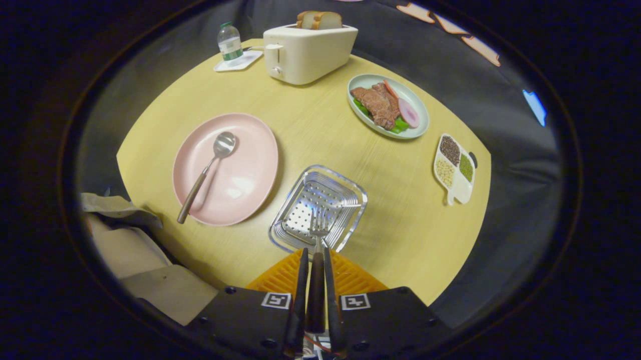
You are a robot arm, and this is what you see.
**Question:** Checking: how far is the pink plate at 250,164 from my camera right now? Answer in inches. Return JSON.
**Answer:** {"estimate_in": 10.3}

**Question:** How far are the surface at 448,236 and the pink plate at 250,164 from each other? Answer in inches. Return JSON.
**Answer:** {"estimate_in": 18.1}

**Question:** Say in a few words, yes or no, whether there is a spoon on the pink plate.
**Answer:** Yes, there is.

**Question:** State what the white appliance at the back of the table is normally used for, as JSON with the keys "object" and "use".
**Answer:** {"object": "toaster", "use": "toasting slices of bread"}

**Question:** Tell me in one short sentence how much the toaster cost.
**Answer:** I can't tell the toaster's price from the photo.

